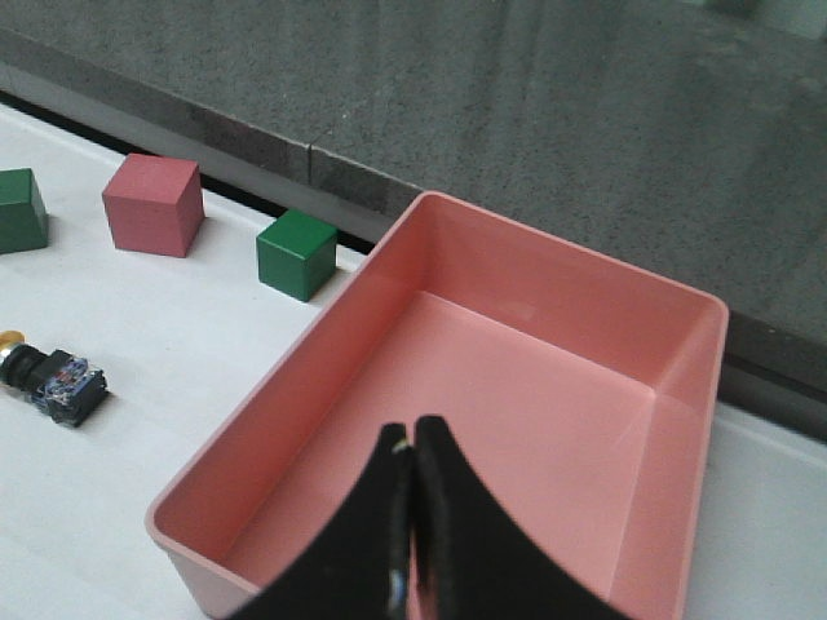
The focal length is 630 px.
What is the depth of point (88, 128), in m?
0.65
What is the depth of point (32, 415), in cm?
43.3
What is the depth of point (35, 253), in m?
0.54
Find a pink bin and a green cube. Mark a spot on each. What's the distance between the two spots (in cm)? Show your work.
Pink bin: at (566, 362), depth ≈ 51.7 cm
Green cube: at (297, 246), depth ≈ 51.0 cm
Difference in the image plane ≈ 23.7 cm
Depth difference = 51.7 - 51.0 = 0.7 cm
Distance = √(difference in the image plane² + depth difference²) = √(23.7² + 0.7²) = 23.7 cm
